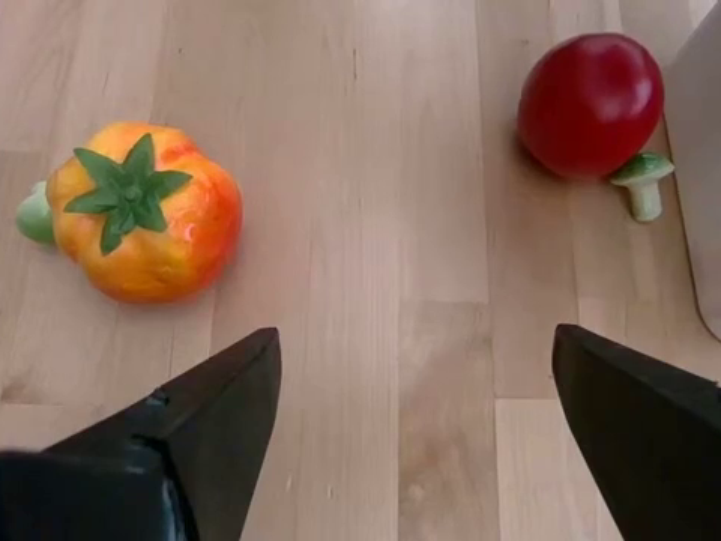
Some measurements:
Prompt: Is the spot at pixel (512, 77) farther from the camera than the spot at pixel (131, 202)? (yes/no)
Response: yes

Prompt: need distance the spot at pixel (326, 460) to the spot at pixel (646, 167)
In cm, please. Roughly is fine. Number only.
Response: 22

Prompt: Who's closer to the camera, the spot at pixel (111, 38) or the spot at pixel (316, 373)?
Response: spot at pixel (316, 373)

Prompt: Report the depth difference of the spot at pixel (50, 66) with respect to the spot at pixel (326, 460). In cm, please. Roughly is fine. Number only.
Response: 5

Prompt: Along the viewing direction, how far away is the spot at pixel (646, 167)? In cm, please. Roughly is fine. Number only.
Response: 26

